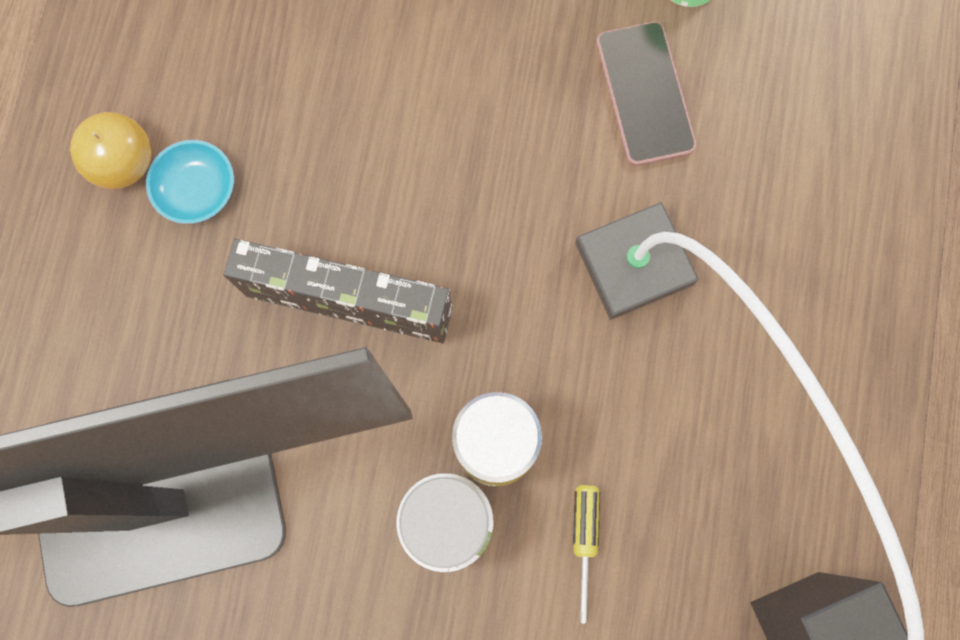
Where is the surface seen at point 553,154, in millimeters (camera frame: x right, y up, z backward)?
(73, 163, -988)

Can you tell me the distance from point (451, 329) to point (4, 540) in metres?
0.454

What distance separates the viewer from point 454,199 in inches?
38.56

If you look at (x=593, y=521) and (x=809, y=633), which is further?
(x=593, y=521)

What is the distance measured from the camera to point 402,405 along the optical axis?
0.727 meters

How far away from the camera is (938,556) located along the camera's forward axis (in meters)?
1.584

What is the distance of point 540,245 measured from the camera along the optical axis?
0.970 meters

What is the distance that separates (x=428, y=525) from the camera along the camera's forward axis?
0.817m

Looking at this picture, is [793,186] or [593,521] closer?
[593,521]

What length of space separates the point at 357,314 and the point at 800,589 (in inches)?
17.95

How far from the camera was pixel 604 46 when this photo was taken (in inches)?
39.41

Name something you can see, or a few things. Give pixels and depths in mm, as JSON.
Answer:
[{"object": "bowl", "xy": [189, 181], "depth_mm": 981}, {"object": "screwdriver", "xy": [586, 534], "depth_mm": 895}]

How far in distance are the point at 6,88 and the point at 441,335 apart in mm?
1232

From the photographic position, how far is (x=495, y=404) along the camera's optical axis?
2.722 ft

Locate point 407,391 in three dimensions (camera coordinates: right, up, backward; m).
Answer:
(-0.068, -0.067, -0.943)

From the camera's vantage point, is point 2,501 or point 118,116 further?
point 118,116

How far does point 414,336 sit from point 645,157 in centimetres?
28.5

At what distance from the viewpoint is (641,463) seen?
3.045ft
